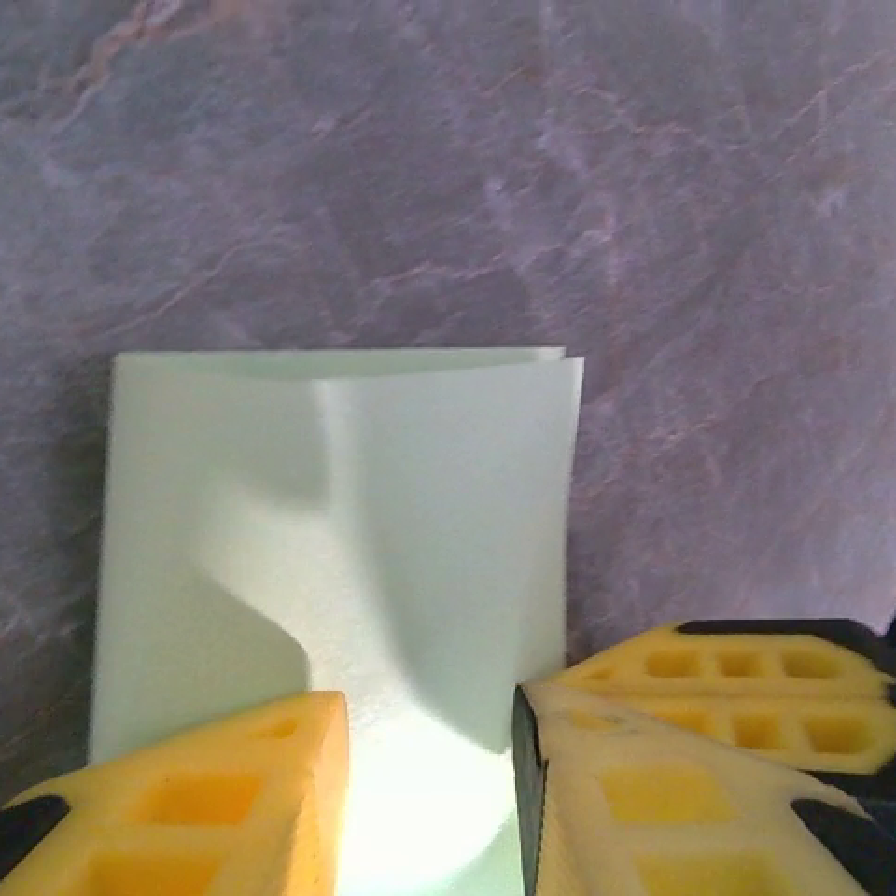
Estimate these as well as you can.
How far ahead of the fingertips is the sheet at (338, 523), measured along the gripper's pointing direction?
Measured along the approach axis, the fingertips are short of the sheet at (338, 523) by 0.020 metres.
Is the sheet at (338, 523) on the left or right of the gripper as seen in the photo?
With the gripper as reference, the sheet at (338, 523) sits to the left.
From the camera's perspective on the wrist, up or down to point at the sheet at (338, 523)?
In the wrist camera image, pointing straight at the sheet at (338, 523) requires the gripper to move up.
